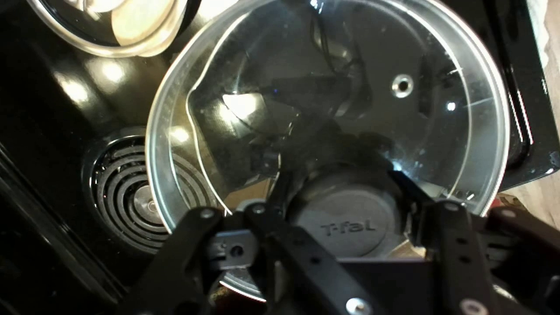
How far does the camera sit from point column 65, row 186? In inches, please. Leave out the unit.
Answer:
15.4
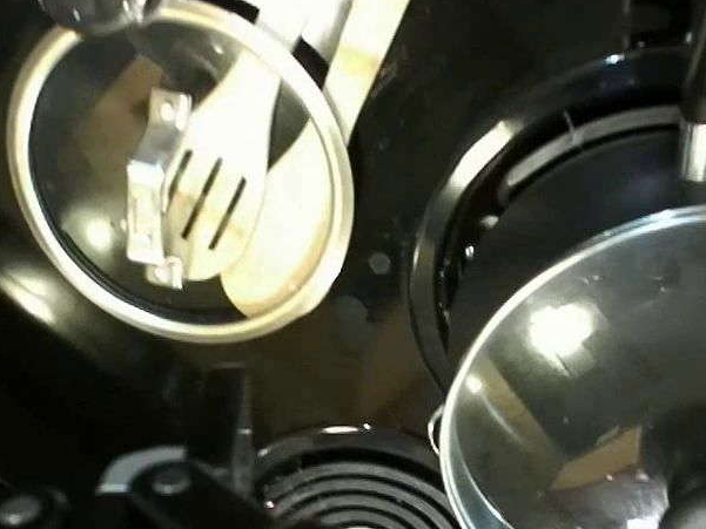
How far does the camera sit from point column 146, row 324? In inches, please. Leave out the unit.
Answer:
18.1
